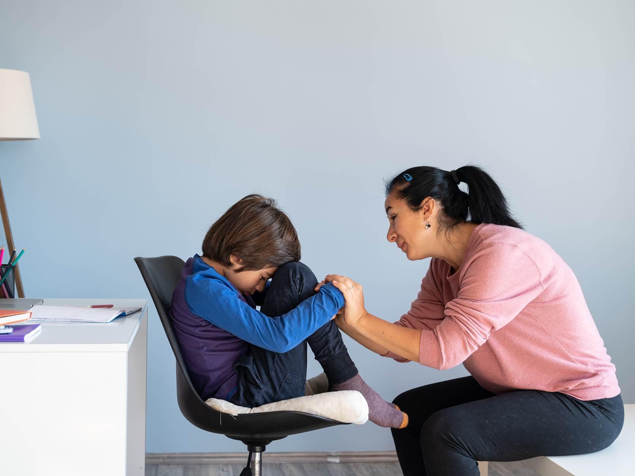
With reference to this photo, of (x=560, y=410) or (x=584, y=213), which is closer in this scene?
(x=560, y=410)

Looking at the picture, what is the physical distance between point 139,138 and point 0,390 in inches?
60.7

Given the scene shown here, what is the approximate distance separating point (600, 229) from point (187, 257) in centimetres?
197

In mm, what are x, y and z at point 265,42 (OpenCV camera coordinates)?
(-232, -871, 2463)

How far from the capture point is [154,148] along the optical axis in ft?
7.83

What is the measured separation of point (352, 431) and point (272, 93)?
1584mm

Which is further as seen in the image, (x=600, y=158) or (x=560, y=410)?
(x=600, y=158)

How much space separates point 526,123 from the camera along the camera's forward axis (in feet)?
8.79

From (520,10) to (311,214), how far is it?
55.0 inches

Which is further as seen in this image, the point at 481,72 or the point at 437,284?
the point at 481,72

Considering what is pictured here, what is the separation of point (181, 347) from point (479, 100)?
1906mm

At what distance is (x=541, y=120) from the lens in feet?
8.82

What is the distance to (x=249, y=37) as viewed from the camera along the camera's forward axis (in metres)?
2.45

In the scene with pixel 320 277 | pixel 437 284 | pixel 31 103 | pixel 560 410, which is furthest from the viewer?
pixel 320 277

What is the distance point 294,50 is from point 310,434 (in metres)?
1.74

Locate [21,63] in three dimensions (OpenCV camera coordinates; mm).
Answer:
(-1232, -726, 2275)

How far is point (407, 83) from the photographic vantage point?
2.58m

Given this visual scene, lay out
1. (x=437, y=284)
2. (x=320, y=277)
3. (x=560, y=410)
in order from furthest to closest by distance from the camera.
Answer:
(x=320, y=277) > (x=437, y=284) > (x=560, y=410)

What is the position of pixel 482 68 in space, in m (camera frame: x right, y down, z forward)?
(0.78, -0.80, 2.64)

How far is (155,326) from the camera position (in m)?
2.41

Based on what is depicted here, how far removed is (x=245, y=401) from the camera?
1366 mm

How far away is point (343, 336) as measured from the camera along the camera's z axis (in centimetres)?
264

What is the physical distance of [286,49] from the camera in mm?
2481
